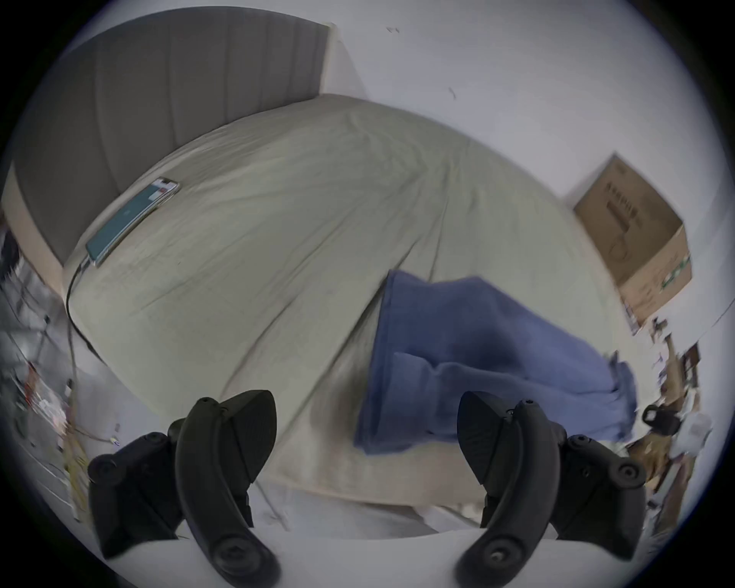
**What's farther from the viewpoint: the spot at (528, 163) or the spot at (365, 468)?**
The spot at (528, 163).

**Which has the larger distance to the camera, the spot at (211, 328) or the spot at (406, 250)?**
The spot at (406, 250).

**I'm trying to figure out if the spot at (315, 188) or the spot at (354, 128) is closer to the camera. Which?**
The spot at (315, 188).

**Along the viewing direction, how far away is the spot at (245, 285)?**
About 16.2cm.

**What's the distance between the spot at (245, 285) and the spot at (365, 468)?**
About 16.7cm.

